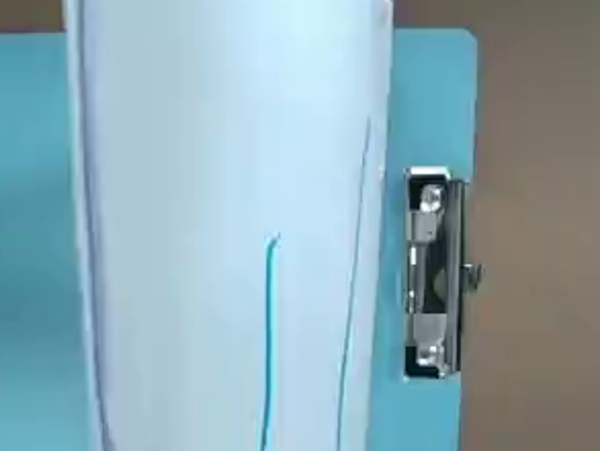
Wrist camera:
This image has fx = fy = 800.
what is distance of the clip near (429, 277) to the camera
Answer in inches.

14.7 inches

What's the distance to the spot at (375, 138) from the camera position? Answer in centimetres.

35.9 centimetres

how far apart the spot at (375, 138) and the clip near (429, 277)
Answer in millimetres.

69 millimetres

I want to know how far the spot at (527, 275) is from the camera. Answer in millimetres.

384 millimetres

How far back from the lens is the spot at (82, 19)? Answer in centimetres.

11.0 centimetres

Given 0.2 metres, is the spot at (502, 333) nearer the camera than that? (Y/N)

N

